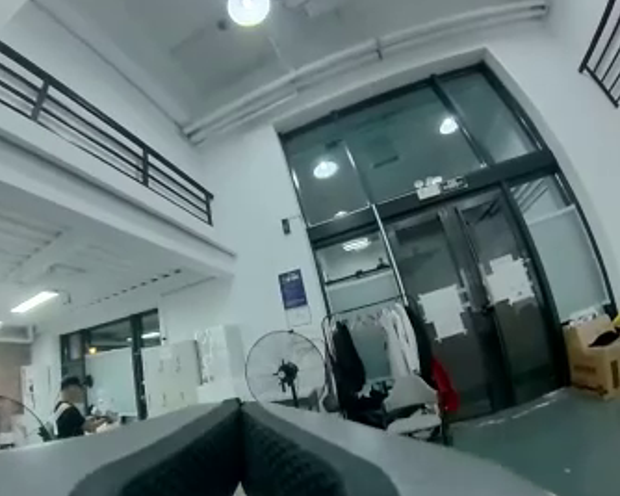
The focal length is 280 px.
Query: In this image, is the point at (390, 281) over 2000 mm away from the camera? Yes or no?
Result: yes
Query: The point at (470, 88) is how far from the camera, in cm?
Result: 416.0 cm
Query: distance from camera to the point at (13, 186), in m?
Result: 1.110 m
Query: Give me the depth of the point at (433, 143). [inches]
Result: 160.2 in
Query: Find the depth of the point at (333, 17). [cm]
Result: 406.0 cm
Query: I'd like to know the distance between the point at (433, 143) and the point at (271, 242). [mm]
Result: 2777 mm
